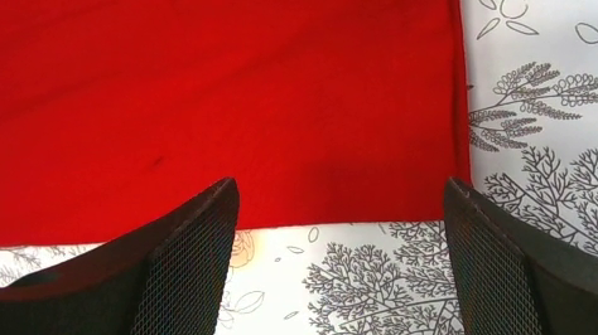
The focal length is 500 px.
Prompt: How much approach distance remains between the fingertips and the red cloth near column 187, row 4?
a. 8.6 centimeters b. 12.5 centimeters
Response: a

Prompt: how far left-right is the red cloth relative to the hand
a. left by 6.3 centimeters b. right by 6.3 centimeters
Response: a

